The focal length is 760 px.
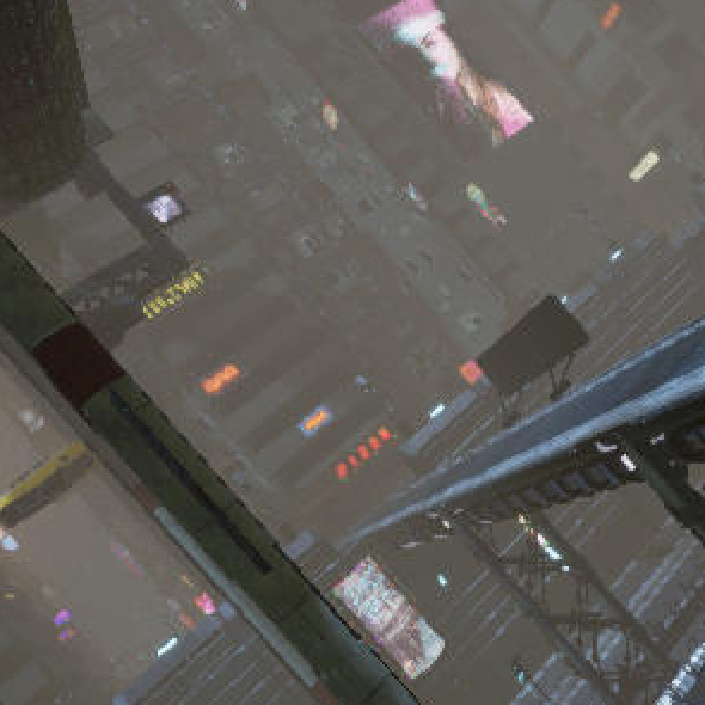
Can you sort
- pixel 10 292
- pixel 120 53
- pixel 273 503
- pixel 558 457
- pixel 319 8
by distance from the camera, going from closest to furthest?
1. pixel 10 292
2. pixel 558 457
3. pixel 273 503
4. pixel 120 53
5. pixel 319 8

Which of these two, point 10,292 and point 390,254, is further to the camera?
point 390,254

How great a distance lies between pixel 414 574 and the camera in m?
40.1

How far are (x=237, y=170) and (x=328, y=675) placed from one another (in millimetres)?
51763

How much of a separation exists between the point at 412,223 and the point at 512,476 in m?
42.5

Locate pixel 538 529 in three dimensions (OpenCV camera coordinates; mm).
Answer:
(7429, 6992, 28899)

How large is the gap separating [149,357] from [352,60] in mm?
29802

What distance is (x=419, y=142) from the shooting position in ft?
211

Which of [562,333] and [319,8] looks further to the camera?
[319,8]

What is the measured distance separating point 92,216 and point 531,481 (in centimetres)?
4123

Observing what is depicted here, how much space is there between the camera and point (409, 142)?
64920 mm

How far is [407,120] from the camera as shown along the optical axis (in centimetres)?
6413

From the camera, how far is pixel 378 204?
61045mm

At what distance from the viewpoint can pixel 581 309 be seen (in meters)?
47.4

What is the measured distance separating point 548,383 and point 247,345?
790 inches

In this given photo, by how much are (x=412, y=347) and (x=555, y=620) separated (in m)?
30.4

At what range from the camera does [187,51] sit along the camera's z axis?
214ft

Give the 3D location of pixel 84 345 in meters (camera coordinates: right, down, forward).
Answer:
(-3.85, -0.06, 12.44)

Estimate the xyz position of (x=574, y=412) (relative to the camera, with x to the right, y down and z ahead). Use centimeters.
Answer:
(599, 161, 1959)

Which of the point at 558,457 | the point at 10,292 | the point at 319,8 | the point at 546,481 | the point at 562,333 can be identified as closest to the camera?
the point at 10,292

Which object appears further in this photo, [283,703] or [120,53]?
[120,53]

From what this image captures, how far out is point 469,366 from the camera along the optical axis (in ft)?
190

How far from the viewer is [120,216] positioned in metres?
53.7
